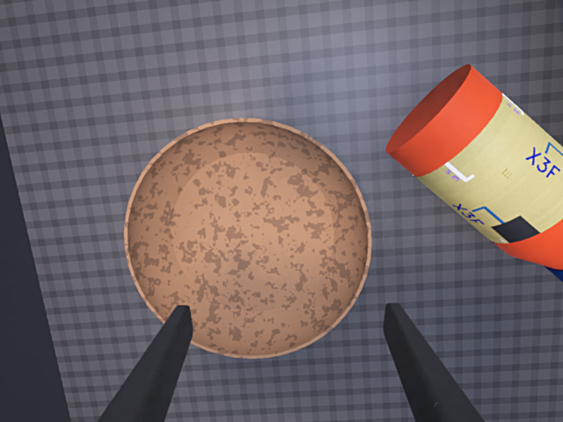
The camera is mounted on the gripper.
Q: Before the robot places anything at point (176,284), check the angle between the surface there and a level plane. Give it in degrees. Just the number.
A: 44
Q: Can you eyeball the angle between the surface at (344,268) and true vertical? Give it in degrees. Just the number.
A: 41
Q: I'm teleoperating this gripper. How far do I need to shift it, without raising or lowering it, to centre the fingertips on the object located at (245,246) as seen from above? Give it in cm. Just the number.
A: 2.2
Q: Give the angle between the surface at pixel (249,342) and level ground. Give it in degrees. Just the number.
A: 61
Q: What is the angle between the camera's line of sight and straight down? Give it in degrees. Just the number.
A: 11
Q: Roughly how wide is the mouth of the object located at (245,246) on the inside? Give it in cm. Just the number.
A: 10.4
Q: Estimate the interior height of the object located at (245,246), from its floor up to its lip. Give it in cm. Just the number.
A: 1.8
